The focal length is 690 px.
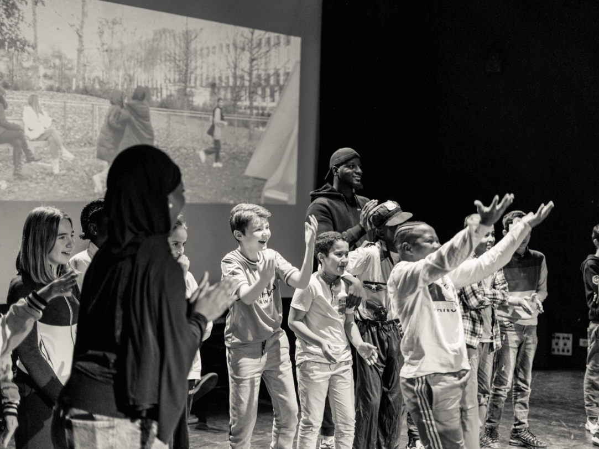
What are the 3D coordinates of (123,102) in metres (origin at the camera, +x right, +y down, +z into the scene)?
(-1.47, -1.02, 5.81)

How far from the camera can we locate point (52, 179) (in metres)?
5.46

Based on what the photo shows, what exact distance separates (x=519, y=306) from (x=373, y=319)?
3.95ft

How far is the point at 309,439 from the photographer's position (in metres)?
3.51

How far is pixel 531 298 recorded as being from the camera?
4513 mm

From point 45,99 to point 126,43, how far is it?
856 mm

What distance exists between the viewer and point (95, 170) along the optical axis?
5671mm

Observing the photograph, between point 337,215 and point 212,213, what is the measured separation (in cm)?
228

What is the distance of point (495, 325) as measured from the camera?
14.2 ft

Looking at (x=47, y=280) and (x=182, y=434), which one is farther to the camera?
(x=182, y=434)

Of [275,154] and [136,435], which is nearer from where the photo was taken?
[136,435]

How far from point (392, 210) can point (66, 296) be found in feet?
5.63

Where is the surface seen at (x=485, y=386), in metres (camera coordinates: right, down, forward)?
(1.17, 1.02, 4.30)

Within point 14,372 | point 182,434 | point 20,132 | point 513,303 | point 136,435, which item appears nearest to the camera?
point 136,435

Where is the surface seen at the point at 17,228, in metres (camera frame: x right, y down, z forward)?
(-2.13, 0.03, 5.27)

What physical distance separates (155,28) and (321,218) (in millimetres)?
2707

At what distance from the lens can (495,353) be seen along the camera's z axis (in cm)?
465

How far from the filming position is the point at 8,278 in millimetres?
5264

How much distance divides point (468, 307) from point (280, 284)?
3.28 metres

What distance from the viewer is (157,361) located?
175 cm

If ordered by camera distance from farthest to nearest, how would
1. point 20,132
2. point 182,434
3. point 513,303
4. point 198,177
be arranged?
point 198,177 → point 20,132 → point 513,303 → point 182,434

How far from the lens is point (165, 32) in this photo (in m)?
6.02

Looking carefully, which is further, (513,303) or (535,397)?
(535,397)
